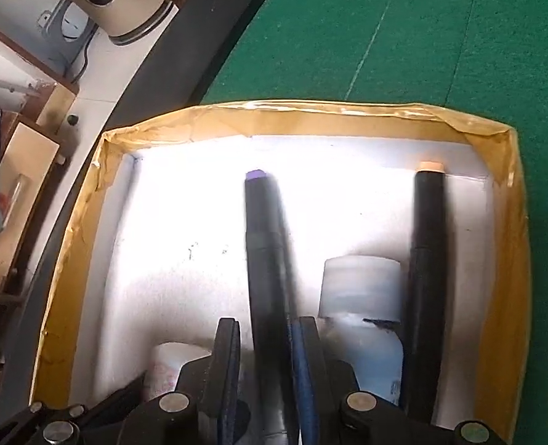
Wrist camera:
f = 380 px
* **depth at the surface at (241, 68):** 21.1 centimetres
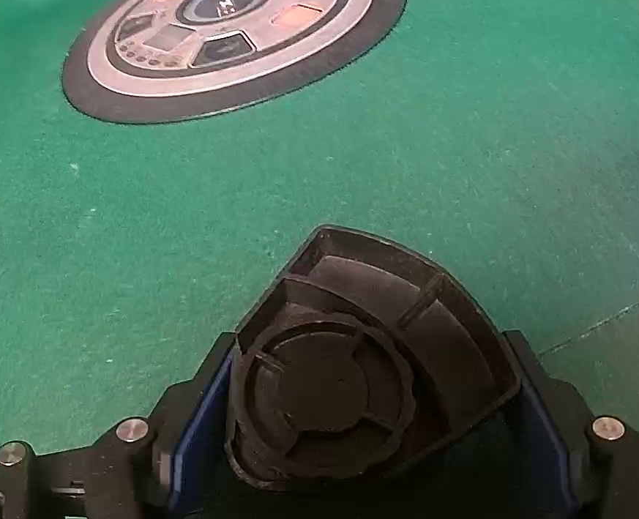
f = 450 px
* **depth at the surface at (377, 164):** 16.7 centimetres
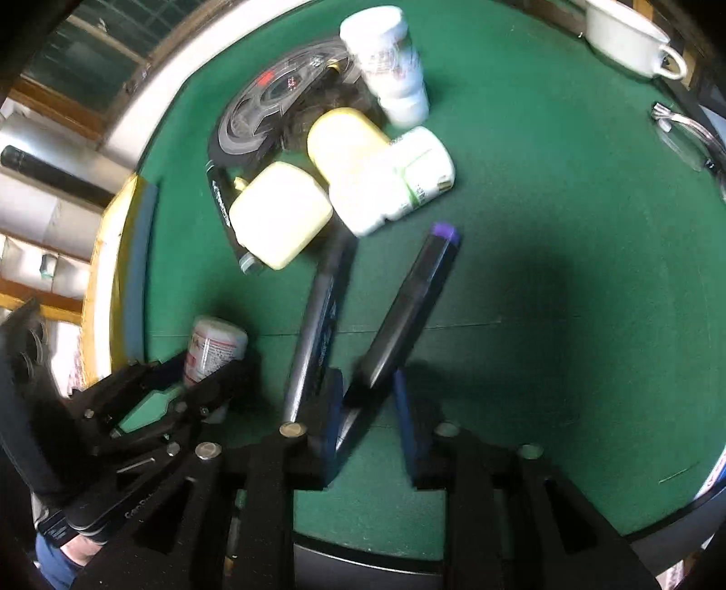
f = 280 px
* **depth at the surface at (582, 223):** 10.9 centimetres
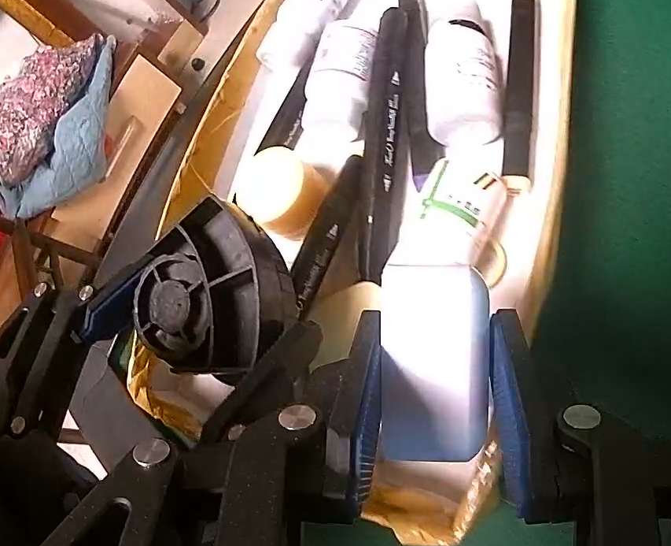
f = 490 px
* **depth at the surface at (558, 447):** 7.0 centimetres
